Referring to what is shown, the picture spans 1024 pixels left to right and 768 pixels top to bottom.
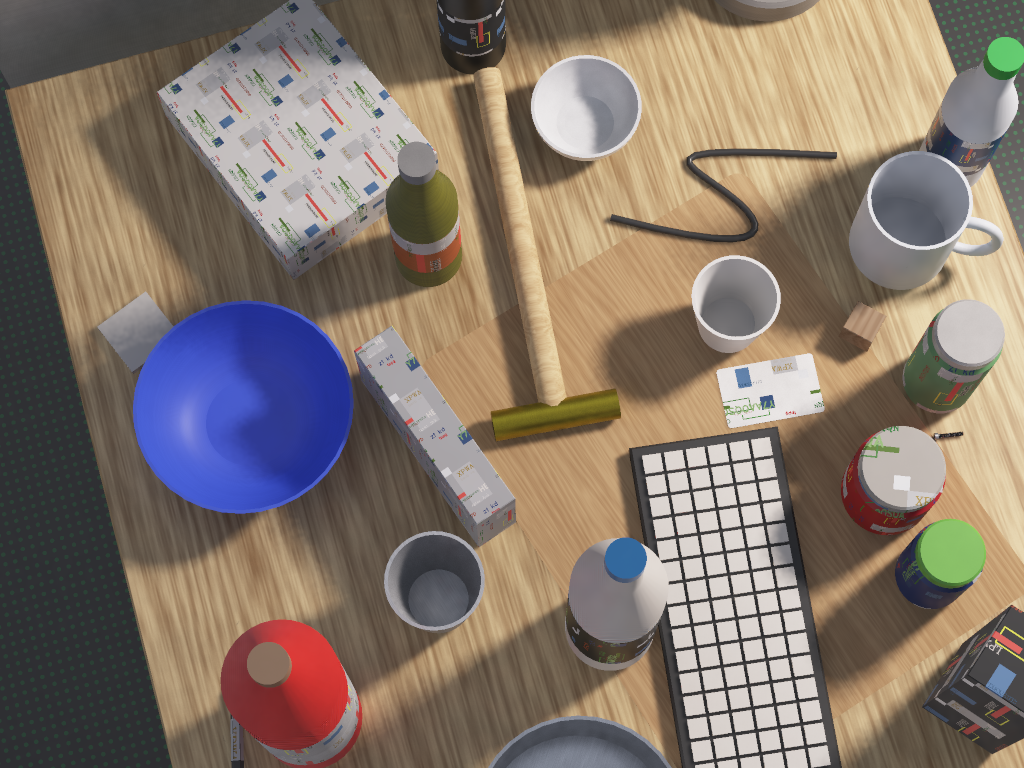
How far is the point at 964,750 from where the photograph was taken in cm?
180.9

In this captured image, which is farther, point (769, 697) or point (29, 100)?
point (29, 100)

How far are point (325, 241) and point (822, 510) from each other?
49.0cm

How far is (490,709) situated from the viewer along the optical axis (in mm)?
1820

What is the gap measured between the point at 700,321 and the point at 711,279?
5.4 cm

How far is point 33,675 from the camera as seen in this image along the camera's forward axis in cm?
255.2

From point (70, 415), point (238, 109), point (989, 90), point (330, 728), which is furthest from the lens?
point (70, 415)

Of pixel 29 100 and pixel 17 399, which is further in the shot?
pixel 17 399

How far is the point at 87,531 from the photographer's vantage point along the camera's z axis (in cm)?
259.8

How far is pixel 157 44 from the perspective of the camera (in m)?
2.115

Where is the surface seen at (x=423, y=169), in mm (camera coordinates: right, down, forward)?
(-70, -169, 1704)

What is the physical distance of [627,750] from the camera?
180.6 cm

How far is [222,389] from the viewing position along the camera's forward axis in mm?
1892

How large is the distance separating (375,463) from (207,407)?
15.5cm

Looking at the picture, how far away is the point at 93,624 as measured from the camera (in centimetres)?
256.8

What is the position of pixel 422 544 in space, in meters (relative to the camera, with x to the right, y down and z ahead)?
(-0.074, 0.132, 1.784)

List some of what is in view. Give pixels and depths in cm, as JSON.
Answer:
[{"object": "bowl", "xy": [586, 107], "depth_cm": 196.1}, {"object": "keyboard", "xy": [734, 604], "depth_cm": 182.8}]

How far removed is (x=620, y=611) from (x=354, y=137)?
52.3 centimetres
